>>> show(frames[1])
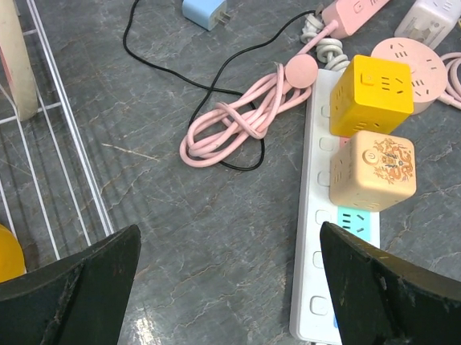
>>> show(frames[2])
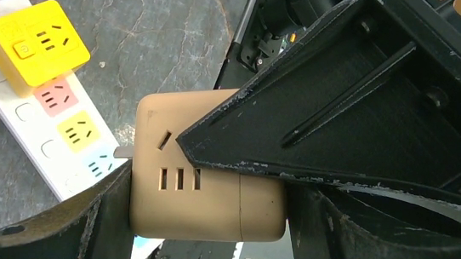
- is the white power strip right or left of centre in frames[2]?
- left
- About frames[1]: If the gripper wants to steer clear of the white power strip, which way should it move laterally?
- left
